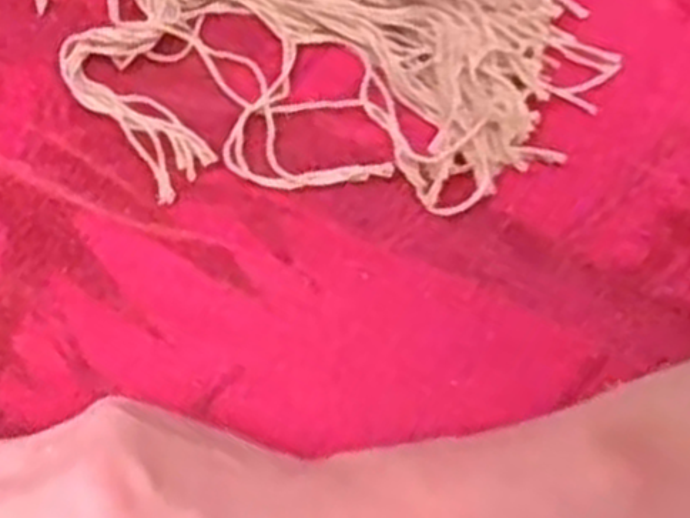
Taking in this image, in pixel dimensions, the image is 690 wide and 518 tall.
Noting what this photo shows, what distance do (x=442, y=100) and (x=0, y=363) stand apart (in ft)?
0.673

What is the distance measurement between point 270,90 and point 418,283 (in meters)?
0.109

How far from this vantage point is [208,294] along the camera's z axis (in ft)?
1.322

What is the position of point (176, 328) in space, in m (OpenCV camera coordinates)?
(-0.059, 0.024, 0.394)

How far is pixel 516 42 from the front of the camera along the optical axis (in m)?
0.476

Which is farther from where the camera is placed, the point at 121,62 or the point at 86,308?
the point at 121,62

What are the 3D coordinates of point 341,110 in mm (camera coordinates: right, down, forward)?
(-2, -61, 467)

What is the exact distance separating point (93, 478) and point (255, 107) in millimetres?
224

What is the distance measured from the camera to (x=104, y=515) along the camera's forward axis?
0.879 feet

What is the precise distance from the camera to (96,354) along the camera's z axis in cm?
38.5

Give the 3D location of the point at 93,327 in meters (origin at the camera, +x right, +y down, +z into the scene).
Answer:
(-0.088, 0.024, 0.390)

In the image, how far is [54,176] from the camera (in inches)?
17.02

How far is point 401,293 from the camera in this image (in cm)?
41.5

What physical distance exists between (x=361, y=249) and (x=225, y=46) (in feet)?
0.403

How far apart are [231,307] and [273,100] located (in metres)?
0.104

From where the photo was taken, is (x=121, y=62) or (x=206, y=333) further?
(x=121, y=62)

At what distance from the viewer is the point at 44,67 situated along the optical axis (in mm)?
471

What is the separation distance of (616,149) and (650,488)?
7.20 inches

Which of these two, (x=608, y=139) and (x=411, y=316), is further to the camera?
(x=608, y=139)

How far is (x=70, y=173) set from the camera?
435mm

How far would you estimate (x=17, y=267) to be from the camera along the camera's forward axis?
0.403 meters
